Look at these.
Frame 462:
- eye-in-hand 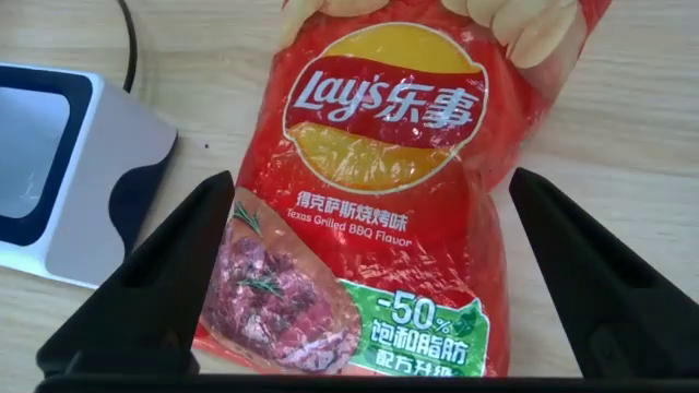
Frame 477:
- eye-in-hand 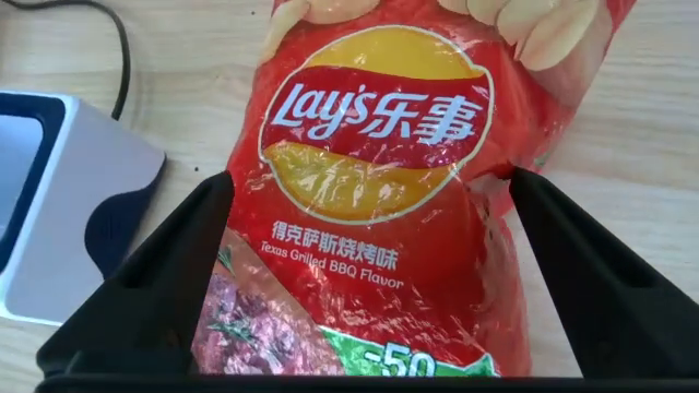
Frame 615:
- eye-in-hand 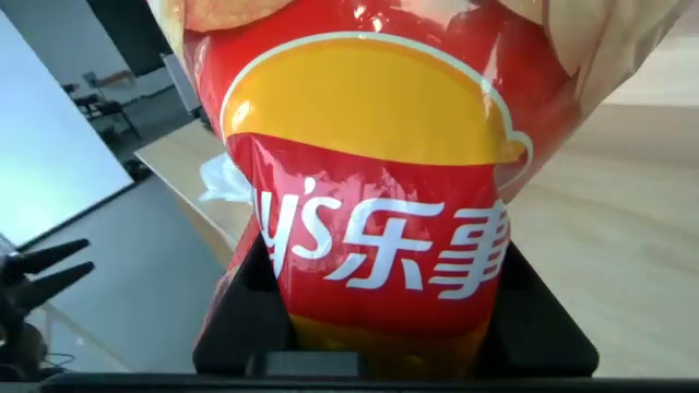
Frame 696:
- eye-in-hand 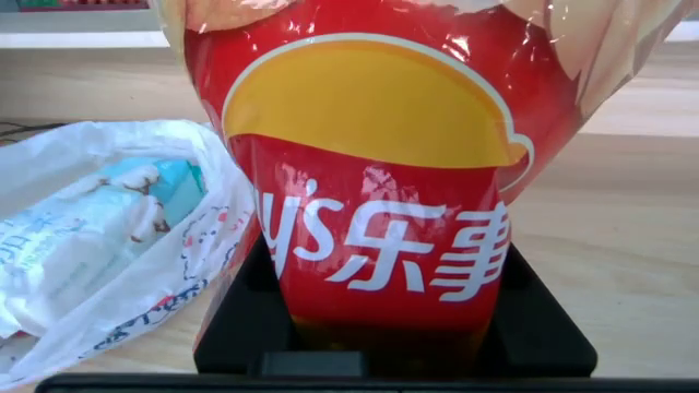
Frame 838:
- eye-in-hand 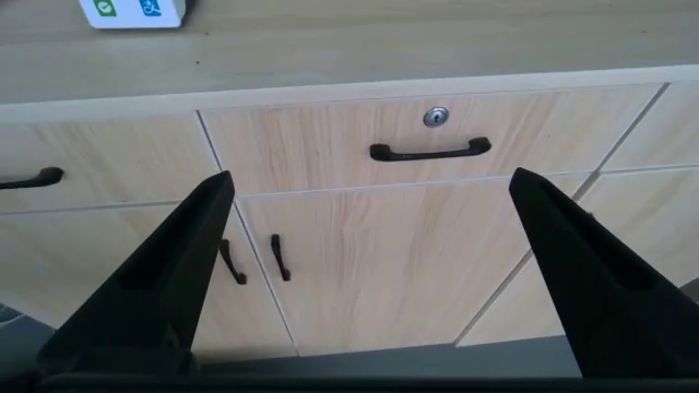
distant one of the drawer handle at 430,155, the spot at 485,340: the spot at 485,340
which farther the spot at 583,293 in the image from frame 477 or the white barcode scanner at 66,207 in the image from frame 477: the white barcode scanner at 66,207 in the image from frame 477
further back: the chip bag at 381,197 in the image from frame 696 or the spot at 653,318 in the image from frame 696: the spot at 653,318 in the image from frame 696
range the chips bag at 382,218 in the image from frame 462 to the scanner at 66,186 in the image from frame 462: 16 centimeters
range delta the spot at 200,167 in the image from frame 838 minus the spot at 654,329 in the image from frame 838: 32 centimeters
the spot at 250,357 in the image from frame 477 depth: 13 centimeters
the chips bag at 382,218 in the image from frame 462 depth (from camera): 14 centimeters
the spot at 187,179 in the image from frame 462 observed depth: 24 centimeters
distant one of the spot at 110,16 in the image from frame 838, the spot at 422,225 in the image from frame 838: the spot at 422,225 in the image from frame 838
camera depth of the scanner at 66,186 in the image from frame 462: 18 centimeters
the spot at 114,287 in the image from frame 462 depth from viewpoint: 7 centimeters
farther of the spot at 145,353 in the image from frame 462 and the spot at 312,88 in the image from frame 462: the spot at 312,88 in the image from frame 462
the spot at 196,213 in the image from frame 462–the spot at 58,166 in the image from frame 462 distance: 13 centimeters
